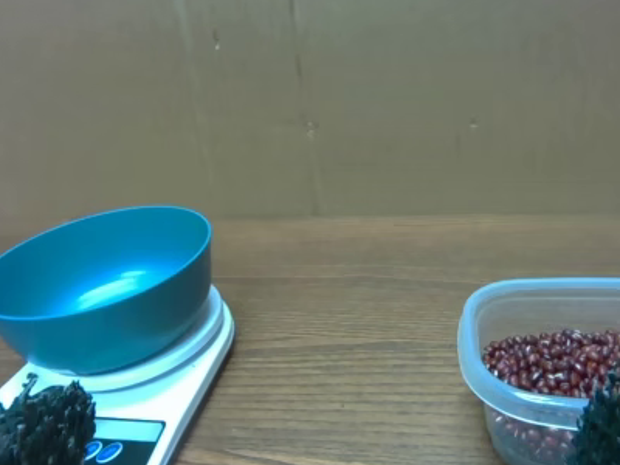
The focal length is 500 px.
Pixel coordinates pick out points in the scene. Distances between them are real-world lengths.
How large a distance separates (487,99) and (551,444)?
38.8cm

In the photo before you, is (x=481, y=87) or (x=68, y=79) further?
(x=68, y=79)

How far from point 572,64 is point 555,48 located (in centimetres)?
2.4

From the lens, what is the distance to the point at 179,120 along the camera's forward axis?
2.119 ft

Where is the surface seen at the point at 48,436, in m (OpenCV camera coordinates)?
(-0.042, 0.033, 0.084)

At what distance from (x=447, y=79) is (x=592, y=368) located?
1.166ft

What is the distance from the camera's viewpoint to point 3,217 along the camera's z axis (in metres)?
0.799

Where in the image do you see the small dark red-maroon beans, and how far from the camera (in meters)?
(609,363), 0.285 meters

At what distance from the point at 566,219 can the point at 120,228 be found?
0.470 m

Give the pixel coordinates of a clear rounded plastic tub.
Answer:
(478, 357)

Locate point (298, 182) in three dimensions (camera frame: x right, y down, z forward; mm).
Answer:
(-14, -64, 640)

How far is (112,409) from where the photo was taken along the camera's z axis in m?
0.345

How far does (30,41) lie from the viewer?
2.136 ft

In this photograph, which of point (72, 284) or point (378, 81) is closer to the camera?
point (72, 284)

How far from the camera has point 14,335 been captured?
1.064 ft

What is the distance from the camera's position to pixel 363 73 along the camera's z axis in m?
0.559

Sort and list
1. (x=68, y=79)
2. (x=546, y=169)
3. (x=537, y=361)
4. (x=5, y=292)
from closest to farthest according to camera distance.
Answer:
(x=537, y=361), (x=5, y=292), (x=546, y=169), (x=68, y=79)

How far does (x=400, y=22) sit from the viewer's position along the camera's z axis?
1.722ft

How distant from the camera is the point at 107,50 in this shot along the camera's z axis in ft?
2.060
